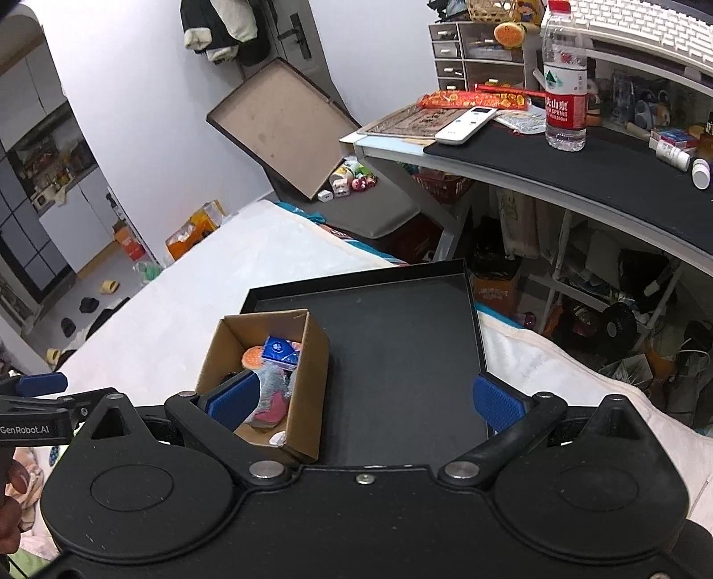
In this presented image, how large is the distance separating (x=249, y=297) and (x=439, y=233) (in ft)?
2.103

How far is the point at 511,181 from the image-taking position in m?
0.361

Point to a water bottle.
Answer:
(564, 85)

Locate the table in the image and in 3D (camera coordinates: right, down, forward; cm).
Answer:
(557,165), at (24.1, -16.2, 34.2)

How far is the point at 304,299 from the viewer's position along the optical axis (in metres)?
0.606

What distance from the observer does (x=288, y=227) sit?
79.9cm

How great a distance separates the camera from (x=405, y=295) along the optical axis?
21.78 inches

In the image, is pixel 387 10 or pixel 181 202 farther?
pixel 181 202

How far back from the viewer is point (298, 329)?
47.8 centimetres

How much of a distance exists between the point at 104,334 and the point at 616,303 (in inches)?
50.79

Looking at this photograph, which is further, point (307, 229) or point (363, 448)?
point (307, 229)

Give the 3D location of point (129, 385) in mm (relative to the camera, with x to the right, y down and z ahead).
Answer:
(-505, 193, 559)

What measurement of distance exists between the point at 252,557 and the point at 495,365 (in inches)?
17.08

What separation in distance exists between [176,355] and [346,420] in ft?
1.296

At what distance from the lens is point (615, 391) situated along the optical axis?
339 mm

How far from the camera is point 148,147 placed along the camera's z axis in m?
1.298

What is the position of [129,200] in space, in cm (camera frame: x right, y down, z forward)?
(-122.1, -48.9, 135.1)

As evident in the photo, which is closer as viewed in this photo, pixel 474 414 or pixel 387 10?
pixel 474 414

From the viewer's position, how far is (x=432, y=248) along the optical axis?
99.1cm
